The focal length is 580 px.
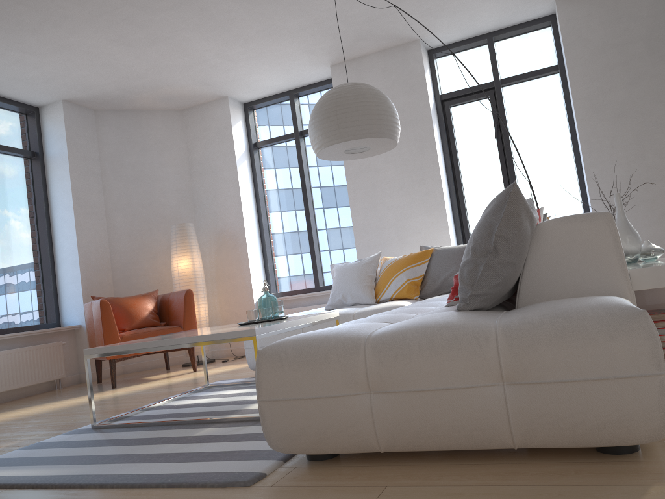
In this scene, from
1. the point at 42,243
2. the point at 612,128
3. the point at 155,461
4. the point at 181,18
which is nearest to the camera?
the point at 155,461

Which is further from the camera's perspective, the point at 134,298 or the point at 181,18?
the point at 134,298

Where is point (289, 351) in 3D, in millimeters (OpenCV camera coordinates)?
(-143, 345, 1940)

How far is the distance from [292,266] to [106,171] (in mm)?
2375

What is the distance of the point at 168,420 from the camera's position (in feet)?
9.72

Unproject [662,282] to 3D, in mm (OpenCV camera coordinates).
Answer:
(1199, 121, 2092)

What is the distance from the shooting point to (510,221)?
198cm

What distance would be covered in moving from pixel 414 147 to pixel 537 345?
14.6ft

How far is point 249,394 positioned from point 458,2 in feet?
12.8

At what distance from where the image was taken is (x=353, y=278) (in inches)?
190

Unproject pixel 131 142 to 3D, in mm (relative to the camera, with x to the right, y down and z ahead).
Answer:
(-2332, -1239, 6681)

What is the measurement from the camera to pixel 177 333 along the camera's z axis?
11.9 feet

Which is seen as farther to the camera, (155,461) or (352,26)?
(352,26)

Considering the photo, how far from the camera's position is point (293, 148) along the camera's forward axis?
6899mm

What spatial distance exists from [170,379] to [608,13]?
5156mm

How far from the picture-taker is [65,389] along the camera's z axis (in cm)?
555

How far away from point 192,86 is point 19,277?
2.68 metres

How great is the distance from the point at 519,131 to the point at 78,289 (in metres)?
4.87

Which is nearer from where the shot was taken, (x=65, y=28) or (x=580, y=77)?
(x=65, y=28)

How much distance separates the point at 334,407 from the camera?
1853 millimetres

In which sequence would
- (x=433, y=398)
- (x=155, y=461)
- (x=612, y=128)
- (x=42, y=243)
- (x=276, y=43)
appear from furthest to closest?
1. (x=42, y=243)
2. (x=276, y=43)
3. (x=612, y=128)
4. (x=155, y=461)
5. (x=433, y=398)

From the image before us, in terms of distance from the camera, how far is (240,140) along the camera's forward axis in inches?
269

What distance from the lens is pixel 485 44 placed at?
239 inches
